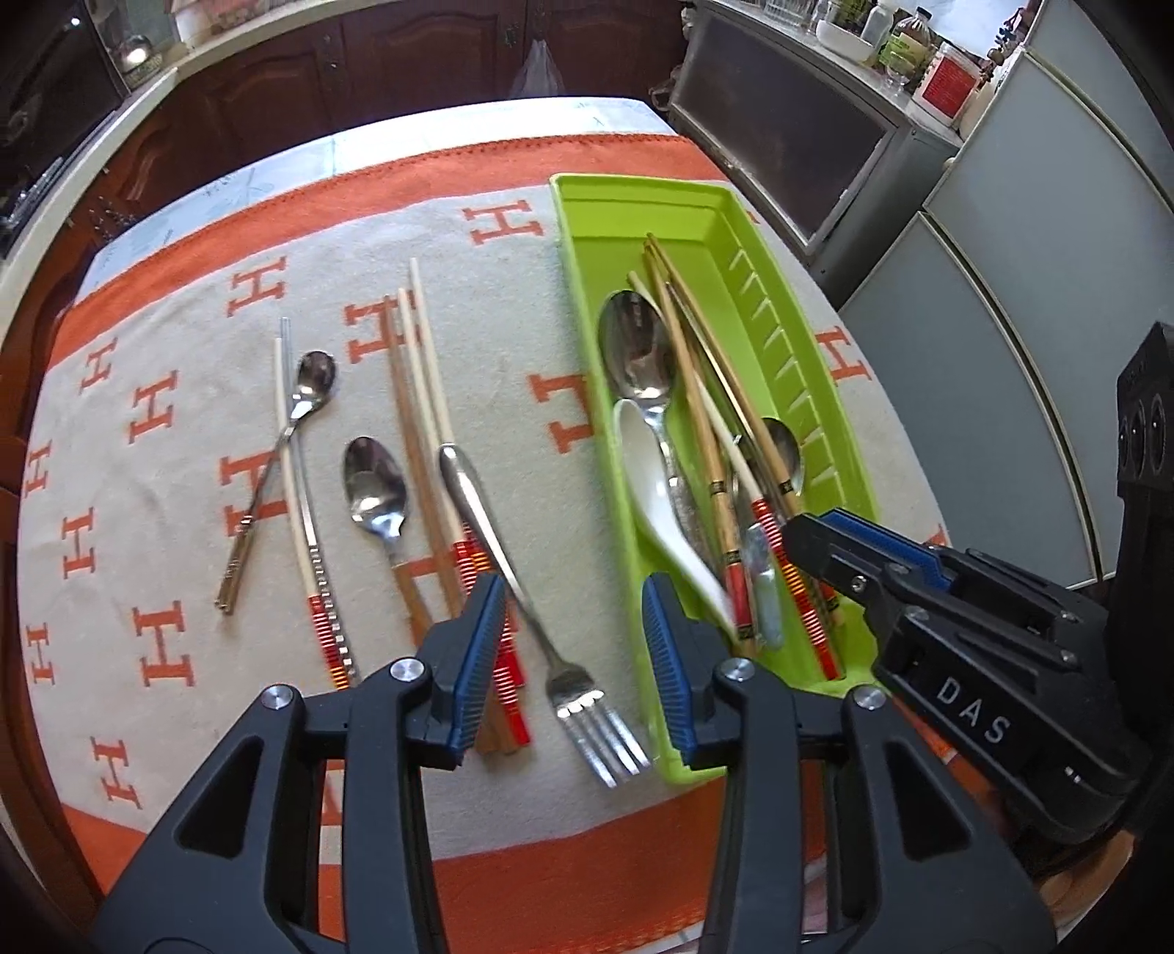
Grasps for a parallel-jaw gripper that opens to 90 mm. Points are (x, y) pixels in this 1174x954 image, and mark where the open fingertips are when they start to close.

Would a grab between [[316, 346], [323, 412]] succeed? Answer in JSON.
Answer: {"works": false, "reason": "slips"}

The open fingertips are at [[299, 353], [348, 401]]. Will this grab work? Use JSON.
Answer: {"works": true}

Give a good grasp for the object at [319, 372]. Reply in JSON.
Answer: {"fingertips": [[275, 367], [369, 390]]}

